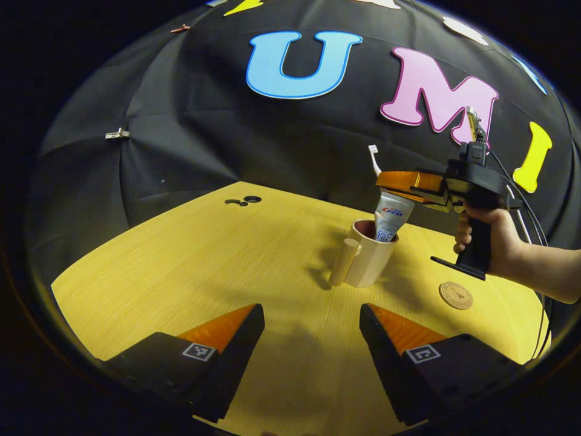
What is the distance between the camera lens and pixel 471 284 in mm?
265

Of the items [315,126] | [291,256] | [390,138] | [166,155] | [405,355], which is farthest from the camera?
[166,155]

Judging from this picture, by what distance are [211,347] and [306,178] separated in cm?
57.7

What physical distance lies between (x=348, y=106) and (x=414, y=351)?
549mm

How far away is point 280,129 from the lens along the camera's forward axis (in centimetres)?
52.0

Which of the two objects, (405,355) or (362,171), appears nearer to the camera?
(405,355)

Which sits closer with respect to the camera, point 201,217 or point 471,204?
point 471,204

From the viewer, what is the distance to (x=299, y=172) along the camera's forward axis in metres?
0.596

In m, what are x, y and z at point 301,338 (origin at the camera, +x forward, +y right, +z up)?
(0.187, 0.008, -0.161)

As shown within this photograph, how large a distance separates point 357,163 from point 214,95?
0.539 m

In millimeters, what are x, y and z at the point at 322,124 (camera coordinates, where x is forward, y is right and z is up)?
(469, 81, 292)

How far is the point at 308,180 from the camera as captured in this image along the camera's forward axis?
0.602 metres

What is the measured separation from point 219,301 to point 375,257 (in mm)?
225

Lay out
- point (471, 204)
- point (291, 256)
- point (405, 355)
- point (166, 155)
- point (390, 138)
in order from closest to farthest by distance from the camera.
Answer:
point (405, 355) < point (471, 204) < point (291, 256) < point (390, 138) < point (166, 155)

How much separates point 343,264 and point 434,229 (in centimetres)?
50.0

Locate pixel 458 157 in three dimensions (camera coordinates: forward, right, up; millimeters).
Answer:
(367, 465, 202)

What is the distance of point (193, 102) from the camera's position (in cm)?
51.1

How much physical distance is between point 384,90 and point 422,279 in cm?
52.0

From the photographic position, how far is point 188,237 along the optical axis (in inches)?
13.72

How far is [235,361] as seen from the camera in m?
0.073

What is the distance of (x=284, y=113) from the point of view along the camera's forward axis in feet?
1.577

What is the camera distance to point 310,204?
58.3cm

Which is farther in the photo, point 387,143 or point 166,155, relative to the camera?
point 166,155
